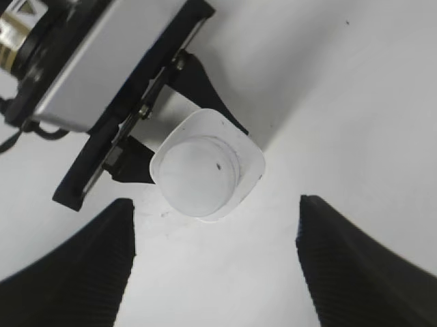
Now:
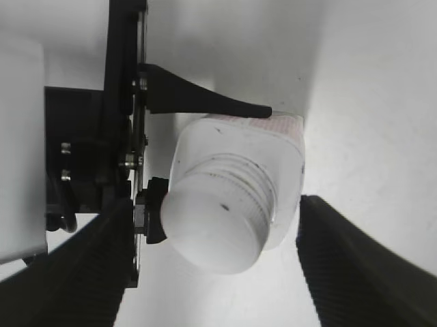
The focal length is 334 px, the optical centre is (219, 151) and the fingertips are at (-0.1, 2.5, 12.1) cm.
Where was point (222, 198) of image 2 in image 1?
[219, 161]
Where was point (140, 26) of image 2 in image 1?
[198, 25]
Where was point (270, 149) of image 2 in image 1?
[248, 152]
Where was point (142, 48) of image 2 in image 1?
[189, 40]
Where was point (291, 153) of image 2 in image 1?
[259, 162]
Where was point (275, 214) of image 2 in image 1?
[234, 193]
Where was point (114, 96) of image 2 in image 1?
[156, 60]
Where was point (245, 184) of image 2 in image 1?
[231, 162]
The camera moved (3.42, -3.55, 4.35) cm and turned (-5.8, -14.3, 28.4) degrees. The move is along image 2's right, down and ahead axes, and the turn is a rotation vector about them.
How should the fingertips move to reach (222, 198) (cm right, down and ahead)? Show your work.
In image 1: (219, 161)
Lens distortion: small
Corrected for the turn = (219, 161) rotated by (5.8, 14.3, -28.4) degrees = (297, 106)
Parallax in y = 106 - 198 = -92 px
Pixels from centre = 106 - 151 = -45 px
Depth = (focal length · move down - pixels from centre · move ahead) / parallax = (334 · (-3.55) - (-45) · 4.35) / (-92) = (-1185.7 - (-195.75)) / (-92) = -989.95 / (-92) = 10.8 cm
Right of the camera = (x - centre x) · depth / focal length = (222 - 219) · 10.8 / 334 = 0.1 cm
Down from the camera = (y - centre y) · depth / focal length = (198 - 151) · 10.8 / 334 = 1.5 cm
Offset = (right, down, depth) - fingertips = (0.1, 1.5, 10.8) - (-0.1, 2.5, 12.1) = (0.2, -1.0, -1.3) cm
Between the fingers? maybe
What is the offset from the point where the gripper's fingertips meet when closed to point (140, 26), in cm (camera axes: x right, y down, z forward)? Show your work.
In image 1: (198, 25)
Lens distortion: small
Corrected for the turn = (198, 25) rotated by (5.8, 14.3, -28.4) degrees = (211, -7)
Parallax in x = 211 - 140 = 71 px
Pixels from centre = 211 - 219 = -8 px
Depth = (focal length · move right - pixels from centre · move ahead) / parallax = (334 · 3.42 - (-8) · 4.35) / 71 = (1142.28 - (-34.8)) / 71 = 1177.08 / 71 = 16.6 cm
Right of the camera = (x - centre x) · depth / focal length = (140 - 219) · 16.6 / 334 = -3.9 cm
Down from the camera = (y - centre y) · depth / focal length = (26 - 151) · 16.6 / 334 = -6.2 cm
Offset = (right, down, depth) - fingertips = (-3.9, -6.2, 16.6) - (-0.1, 2.5, 12.1) = (-3.8, -8.7, 4.5) cm
Between the fingers? no
